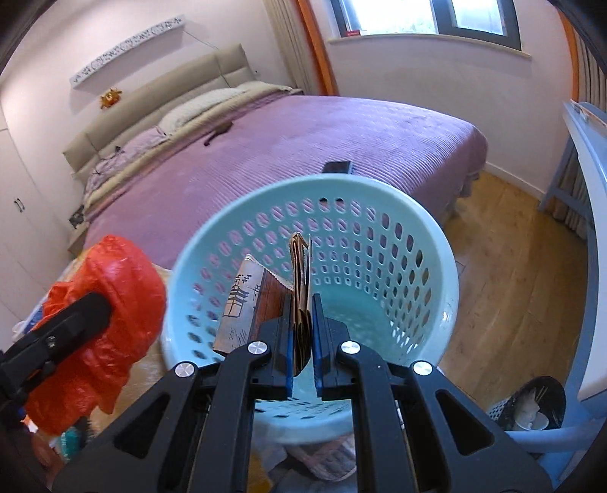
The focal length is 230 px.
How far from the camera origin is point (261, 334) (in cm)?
8.6

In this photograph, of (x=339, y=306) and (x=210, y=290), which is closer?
(x=210, y=290)

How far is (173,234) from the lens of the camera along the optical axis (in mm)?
598

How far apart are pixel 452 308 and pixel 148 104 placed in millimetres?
2244

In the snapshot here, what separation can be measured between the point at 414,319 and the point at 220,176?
0.754 meters

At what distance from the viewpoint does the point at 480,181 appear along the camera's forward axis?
1.127 metres

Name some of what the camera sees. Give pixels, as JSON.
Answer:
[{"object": "small black bin", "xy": [532, 401]}, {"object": "folded brown paper package", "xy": [265, 303]}]

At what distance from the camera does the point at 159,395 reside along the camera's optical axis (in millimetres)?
48

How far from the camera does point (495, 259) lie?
0.793 metres

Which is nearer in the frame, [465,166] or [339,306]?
[339,306]

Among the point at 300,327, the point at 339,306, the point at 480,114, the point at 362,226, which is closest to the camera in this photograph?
the point at 300,327

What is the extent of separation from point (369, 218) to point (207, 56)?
2.291m

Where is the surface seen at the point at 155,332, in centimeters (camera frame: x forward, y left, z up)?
(11.3, 8.8, -5.1)

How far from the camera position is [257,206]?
25.2cm

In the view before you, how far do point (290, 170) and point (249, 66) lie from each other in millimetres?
2017

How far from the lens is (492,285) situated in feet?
2.383

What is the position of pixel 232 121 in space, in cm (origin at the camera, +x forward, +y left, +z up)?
(135.6, 47.7, 84.1)

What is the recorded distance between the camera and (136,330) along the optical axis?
0.097 metres
